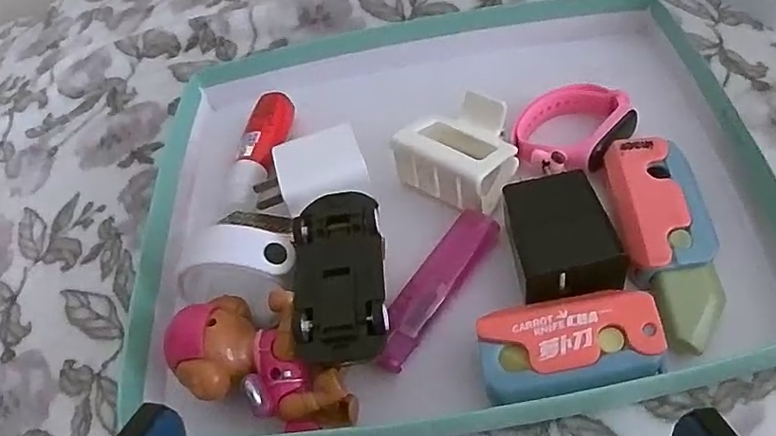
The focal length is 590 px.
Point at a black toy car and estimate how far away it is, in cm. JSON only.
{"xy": [341, 324], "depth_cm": 20.2}
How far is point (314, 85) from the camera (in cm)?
34.6
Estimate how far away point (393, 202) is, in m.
0.284
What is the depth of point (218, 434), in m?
0.227
